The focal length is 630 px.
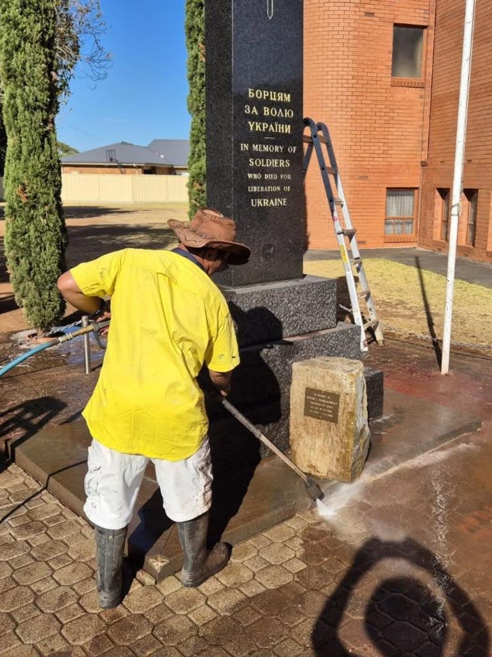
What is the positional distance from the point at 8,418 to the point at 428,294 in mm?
8925

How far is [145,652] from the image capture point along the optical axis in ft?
9.57

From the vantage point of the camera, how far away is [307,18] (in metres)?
17.3

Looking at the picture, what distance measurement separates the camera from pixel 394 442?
506cm

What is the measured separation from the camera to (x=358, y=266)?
868cm

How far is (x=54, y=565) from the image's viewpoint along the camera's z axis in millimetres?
3613

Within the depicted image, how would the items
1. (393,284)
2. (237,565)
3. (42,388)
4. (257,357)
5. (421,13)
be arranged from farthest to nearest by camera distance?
(421,13)
(393,284)
(42,388)
(257,357)
(237,565)

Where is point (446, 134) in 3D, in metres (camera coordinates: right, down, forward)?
(5.61, -5.44, 17.52)

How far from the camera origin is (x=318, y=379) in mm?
4465

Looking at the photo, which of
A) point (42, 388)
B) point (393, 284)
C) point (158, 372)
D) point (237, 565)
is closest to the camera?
point (158, 372)

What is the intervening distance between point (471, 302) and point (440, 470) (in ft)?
23.8

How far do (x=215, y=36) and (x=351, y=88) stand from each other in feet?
45.4

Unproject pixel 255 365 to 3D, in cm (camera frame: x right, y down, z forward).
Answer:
(8, 29, 480)

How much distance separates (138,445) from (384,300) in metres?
9.49

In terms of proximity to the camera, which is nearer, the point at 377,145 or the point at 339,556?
the point at 339,556

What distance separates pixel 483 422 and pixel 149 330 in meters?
3.99

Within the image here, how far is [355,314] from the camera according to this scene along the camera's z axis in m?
7.99

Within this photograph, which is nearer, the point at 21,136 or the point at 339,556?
the point at 339,556

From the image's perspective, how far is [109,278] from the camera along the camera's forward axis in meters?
2.93

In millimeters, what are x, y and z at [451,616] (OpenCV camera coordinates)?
(1038, 1454, 3162)

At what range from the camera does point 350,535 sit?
3.90 metres

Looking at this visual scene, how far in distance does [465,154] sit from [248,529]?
15.0 m

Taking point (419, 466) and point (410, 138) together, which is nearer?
point (419, 466)
